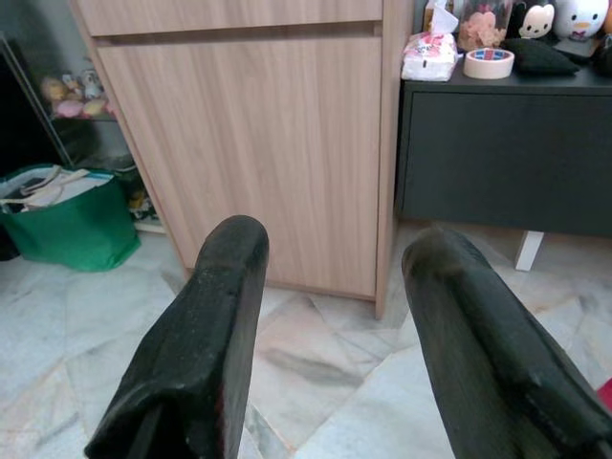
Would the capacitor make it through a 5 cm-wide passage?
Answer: There isn't a capacitor in this view.
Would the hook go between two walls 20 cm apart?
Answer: This photo doesn't show any hook.
